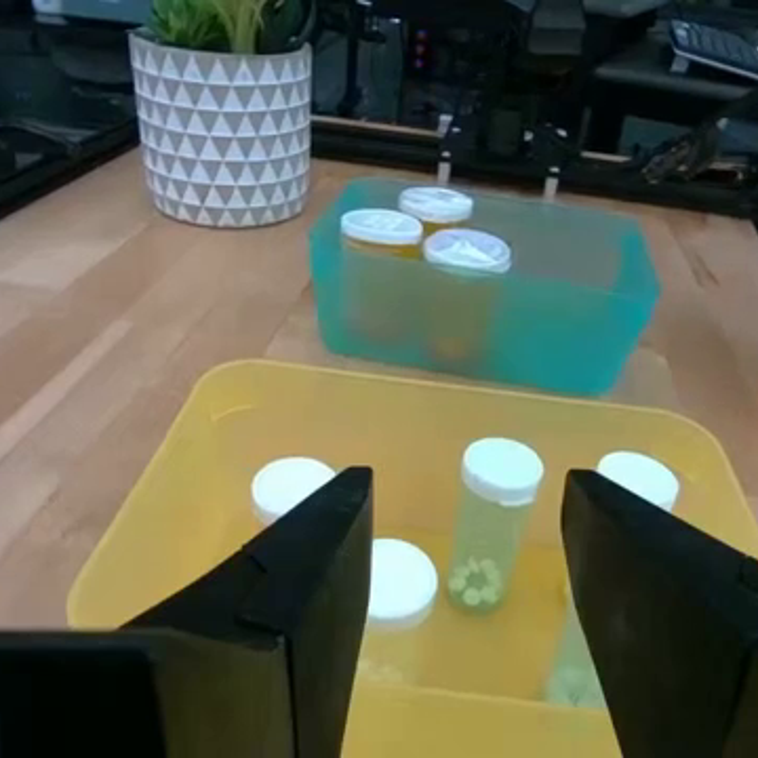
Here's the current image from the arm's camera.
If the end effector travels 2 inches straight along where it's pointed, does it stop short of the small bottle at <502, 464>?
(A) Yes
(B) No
A
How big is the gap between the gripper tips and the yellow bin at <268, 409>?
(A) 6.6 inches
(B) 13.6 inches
A
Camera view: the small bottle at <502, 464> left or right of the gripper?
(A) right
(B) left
A
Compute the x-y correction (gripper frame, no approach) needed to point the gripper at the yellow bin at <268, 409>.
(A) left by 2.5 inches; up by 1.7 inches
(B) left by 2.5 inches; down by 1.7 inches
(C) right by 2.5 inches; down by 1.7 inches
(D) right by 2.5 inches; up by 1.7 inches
B
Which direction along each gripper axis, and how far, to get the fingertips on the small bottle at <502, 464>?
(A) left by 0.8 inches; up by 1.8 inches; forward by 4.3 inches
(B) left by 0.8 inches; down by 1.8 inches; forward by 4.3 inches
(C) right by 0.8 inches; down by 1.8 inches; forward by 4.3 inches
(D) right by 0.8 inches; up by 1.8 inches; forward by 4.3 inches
C
